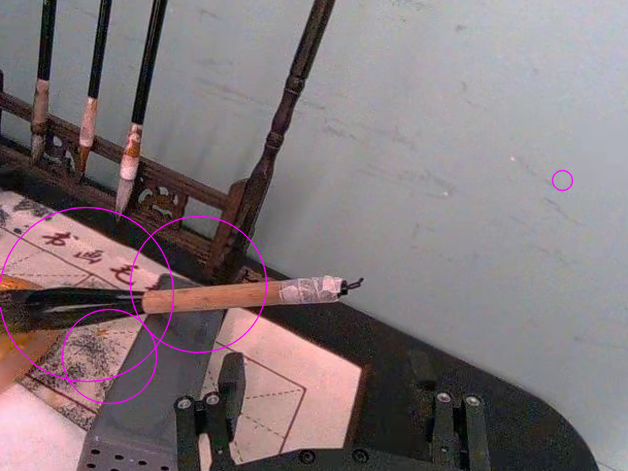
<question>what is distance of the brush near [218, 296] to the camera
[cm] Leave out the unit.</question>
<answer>22.4</answer>
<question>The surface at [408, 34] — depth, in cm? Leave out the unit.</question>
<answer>34.6</answer>
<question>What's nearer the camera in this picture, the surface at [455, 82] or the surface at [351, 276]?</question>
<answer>surface at [455, 82]</answer>
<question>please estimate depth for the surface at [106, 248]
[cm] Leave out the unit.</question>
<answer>37.2</answer>
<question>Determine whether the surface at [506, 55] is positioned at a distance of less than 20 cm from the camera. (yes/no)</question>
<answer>No.</answer>
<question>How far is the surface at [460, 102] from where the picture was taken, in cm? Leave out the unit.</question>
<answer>35.5</answer>
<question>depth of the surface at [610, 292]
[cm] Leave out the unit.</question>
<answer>37.9</answer>
